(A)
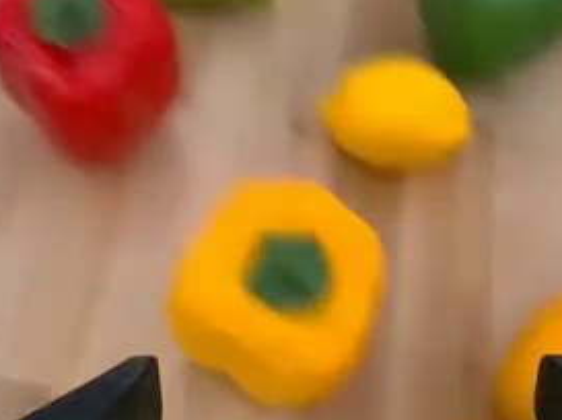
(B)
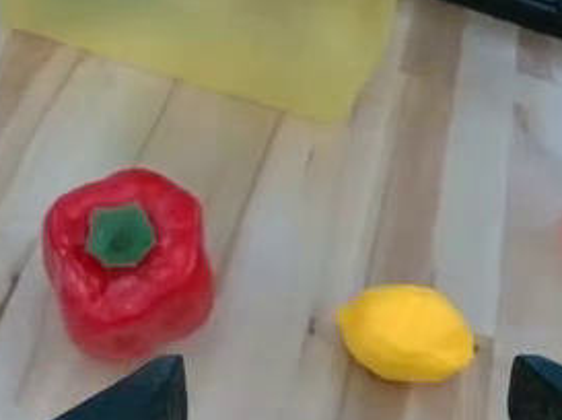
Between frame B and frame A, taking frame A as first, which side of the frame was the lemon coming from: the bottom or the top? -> The top
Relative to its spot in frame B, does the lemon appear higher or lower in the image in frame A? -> Higher
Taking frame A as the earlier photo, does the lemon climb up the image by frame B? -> No
